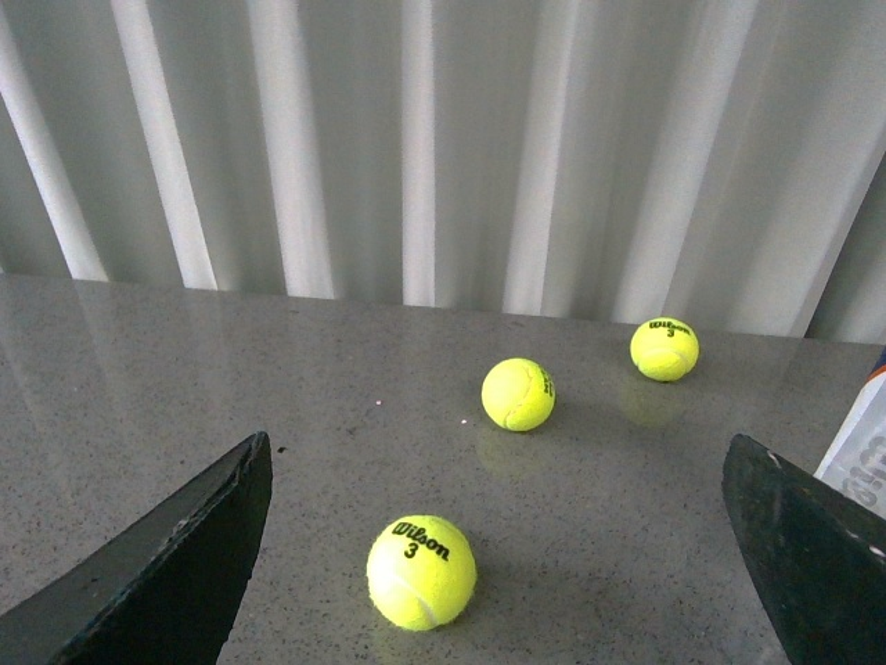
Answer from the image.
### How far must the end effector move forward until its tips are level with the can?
~16 centimeters.

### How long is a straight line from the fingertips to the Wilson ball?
~25 centimeters.

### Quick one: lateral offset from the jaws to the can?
Right by 23 centimeters.

